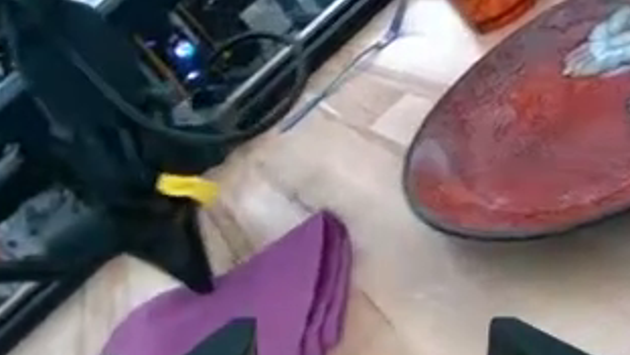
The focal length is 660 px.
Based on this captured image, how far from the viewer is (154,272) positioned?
61.7 centimetres

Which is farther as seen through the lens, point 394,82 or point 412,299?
point 394,82

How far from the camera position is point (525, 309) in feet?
0.958

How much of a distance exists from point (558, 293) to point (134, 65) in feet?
0.978

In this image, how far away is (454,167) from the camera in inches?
14.96

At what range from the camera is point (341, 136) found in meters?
0.576

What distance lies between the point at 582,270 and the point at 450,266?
7.7 cm

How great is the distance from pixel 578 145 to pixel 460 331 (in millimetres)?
118

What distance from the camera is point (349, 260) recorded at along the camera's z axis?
41.1 centimetres

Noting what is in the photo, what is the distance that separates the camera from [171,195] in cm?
46.8

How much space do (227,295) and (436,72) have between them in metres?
0.253

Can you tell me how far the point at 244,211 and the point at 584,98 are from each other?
0.315m

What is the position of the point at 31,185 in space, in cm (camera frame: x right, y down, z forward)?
(-47.5, 1.5, 110.3)

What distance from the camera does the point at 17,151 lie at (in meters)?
1.084

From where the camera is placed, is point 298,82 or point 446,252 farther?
point 298,82

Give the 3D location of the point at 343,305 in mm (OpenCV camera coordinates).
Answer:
(17, 75, 379)

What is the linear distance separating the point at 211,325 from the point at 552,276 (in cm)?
24.1

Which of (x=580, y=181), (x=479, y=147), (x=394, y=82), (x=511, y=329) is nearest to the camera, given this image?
(x=511, y=329)

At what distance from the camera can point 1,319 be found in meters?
0.753

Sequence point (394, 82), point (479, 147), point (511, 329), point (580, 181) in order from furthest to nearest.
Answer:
point (394, 82), point (479, 147), point (580, 181), point (511, 329)

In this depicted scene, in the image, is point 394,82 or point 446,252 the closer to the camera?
point 446,252

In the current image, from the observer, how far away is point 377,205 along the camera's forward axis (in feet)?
1.470

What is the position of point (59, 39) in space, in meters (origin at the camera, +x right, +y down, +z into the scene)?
(-0.142, -0.076, 0.372)
